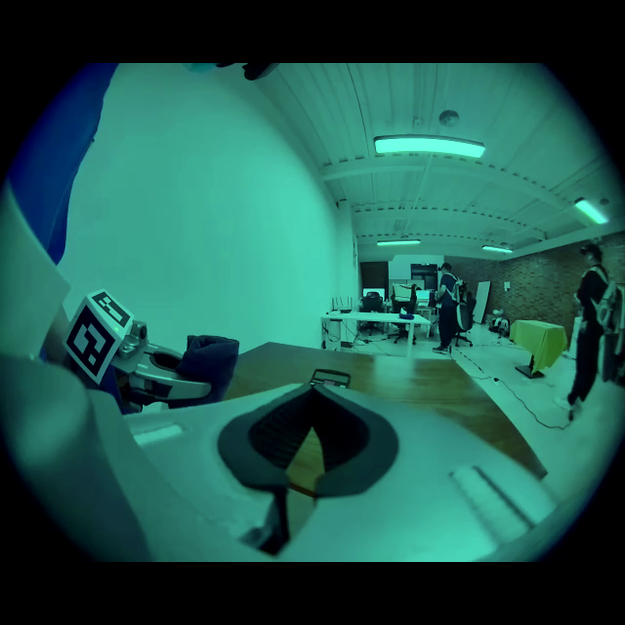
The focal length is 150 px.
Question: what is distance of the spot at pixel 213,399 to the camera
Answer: The camera is 16.5 cm from the spot at pixel 213,399.

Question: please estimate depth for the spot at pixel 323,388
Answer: Somewhere near 9.9 cm.

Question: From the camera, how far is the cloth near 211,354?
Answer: The cloth near 211,354 sits about 16.7 cm away.

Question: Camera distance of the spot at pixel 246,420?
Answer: Maybe 5.7 cm.

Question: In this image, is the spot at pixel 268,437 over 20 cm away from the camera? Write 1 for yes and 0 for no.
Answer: 0

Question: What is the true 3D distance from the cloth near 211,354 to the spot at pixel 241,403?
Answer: Approximately 13.3 cm.

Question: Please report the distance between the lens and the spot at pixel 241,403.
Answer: Somewhere near 7.1 cm.

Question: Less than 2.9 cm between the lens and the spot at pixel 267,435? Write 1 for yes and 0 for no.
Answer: 0

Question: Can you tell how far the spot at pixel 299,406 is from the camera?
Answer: Its depth is about 8.9 cm.

